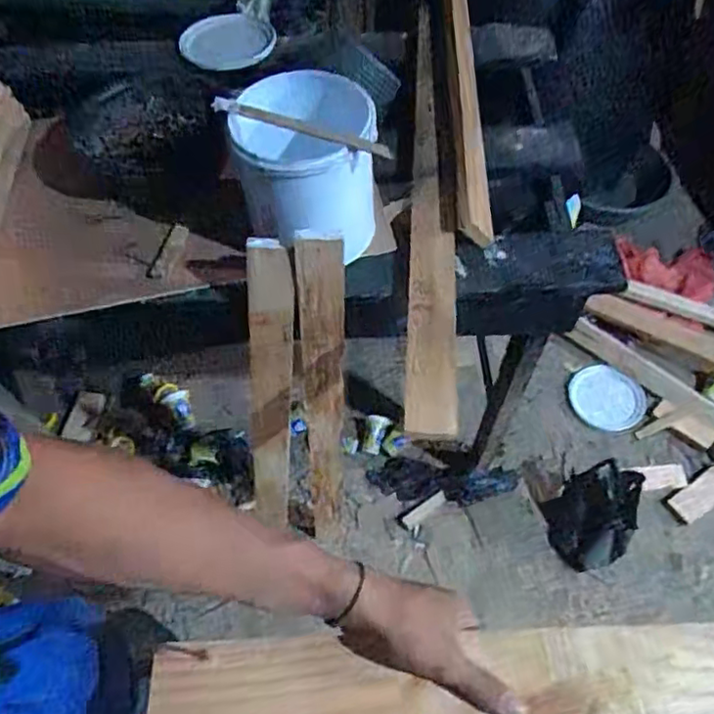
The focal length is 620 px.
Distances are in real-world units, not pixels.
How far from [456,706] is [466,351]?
133.6 centimetres

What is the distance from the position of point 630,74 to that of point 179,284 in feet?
4.637

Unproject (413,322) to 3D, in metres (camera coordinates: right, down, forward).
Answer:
(0.071, -0.045, 0.784)

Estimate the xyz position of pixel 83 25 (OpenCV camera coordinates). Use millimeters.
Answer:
(-653, -791, 1451)

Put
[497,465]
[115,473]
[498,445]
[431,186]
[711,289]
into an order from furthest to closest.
[711,289] > [497,465] > [498,445] > [431,186] > [115,473]

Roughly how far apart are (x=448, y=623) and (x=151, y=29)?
138.3cm

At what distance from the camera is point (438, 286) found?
81.8 cm

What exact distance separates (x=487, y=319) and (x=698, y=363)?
3.421ft

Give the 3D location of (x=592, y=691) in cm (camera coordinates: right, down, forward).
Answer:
(16.7, 23.6, 44.2)

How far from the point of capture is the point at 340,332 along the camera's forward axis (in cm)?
87.1

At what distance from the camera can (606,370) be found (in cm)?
160.4

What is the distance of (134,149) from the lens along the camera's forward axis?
98.7cm

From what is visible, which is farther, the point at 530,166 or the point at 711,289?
the point at 711,289

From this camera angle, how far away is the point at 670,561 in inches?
55.91

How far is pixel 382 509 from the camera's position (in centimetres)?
149.3

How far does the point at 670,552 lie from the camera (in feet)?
4.676

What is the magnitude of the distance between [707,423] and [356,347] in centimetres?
92.0

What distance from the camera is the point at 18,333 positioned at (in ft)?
2.913

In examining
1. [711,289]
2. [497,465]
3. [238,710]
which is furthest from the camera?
[711,289]

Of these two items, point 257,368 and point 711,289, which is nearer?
point 257,368

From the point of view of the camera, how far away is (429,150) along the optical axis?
3.148 ft

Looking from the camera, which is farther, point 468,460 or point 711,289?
point 711,289

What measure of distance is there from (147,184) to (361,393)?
31.39 inches
